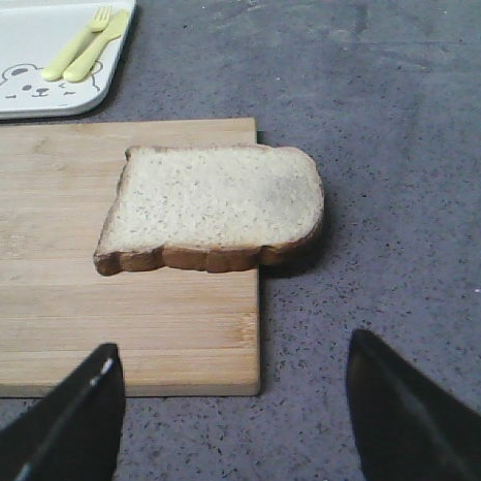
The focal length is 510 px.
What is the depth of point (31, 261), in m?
0.323
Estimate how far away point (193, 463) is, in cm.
24.5
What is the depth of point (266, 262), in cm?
30.4
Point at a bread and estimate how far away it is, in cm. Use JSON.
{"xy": [219, 209], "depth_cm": 32.0}
